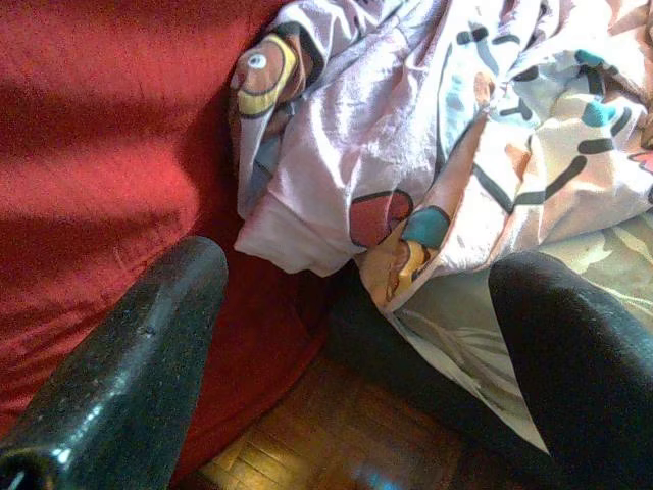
Operator: depth of the point at x=248, y=166
In metres, please.
Robot: Estimated at 0.310m.
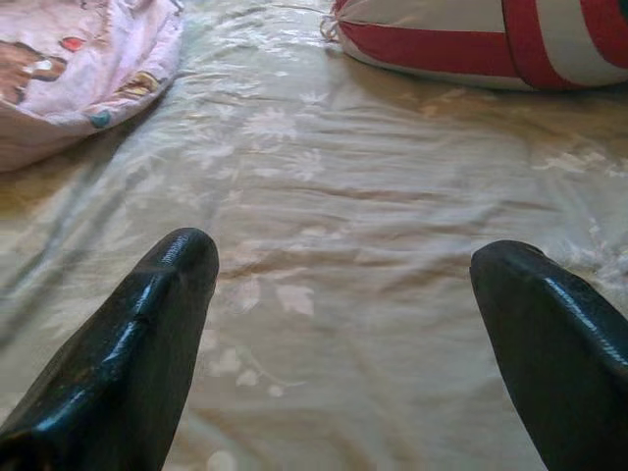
Operator: depth of the point at x=308, y=424
In metres, please.
Robot: Estimated at 0.285m.
